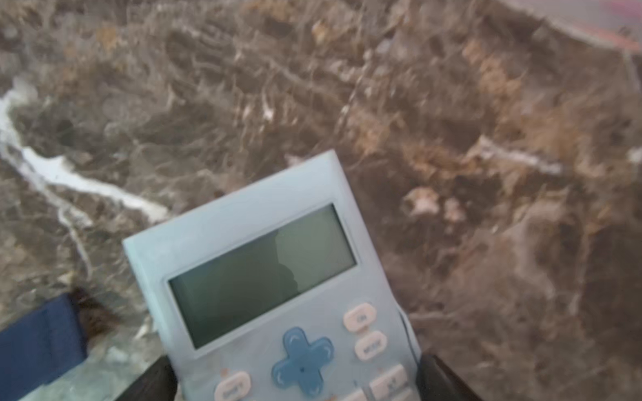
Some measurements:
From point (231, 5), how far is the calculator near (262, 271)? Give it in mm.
Somewhere around 104 mm.
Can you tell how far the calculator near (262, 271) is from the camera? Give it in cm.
About 9.3 cm.
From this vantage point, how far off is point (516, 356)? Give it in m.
The depth is 0.129 m.
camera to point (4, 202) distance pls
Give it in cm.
Approximately 9.3 cm.
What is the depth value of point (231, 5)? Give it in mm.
Roughly 112 mm from the viewpoint.
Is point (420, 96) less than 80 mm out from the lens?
No.
